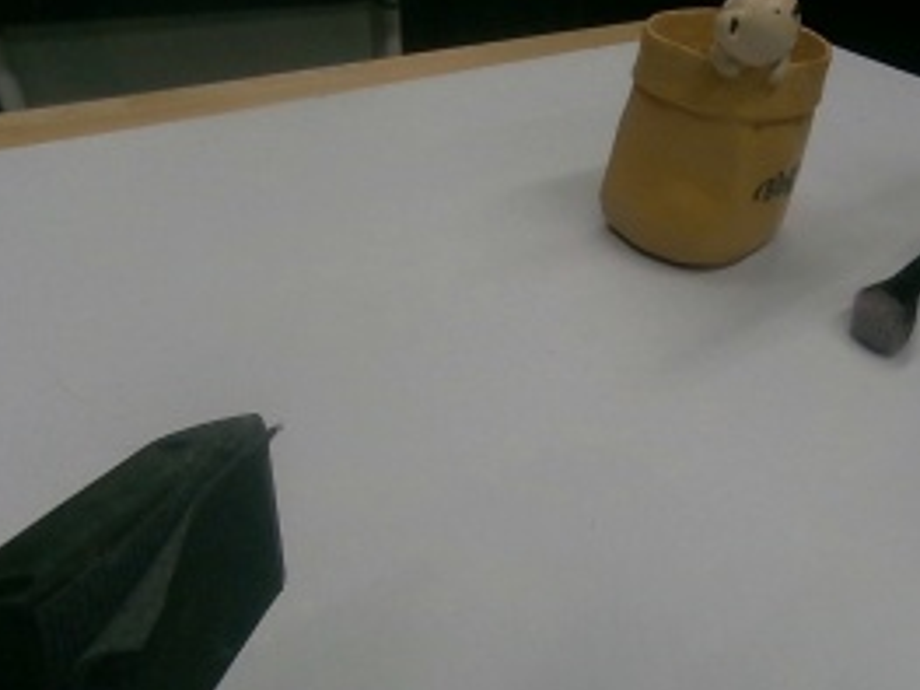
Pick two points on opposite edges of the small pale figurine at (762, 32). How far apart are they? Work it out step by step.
Actual span ~ 2.7 cm
Endpoints: (714, 25), (794, 37)
Span in the image = sqrt((794 - 714)**2 + (37 - 25)**2) = 81 px
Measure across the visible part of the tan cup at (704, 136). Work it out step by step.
Actual span ~ 7.1 cm
Endpoints: (625, 115), (800, 162)
Span in the image = sqrt((800 - 625)**2 + (162 - 115)**2) = 181 px
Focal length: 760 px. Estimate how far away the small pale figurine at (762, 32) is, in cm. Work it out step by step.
Distance = focal length * actual span / span in the image = 760 * 2.7 / 81 = 25.3 cm
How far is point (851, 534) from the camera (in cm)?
20.9
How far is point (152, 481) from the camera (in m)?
0.070
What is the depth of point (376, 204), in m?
0.322
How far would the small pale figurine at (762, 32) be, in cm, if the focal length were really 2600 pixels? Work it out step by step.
Distance = focal length * actual span / span in the image = 2600 * 2.7 / 81 = 86.7 cm
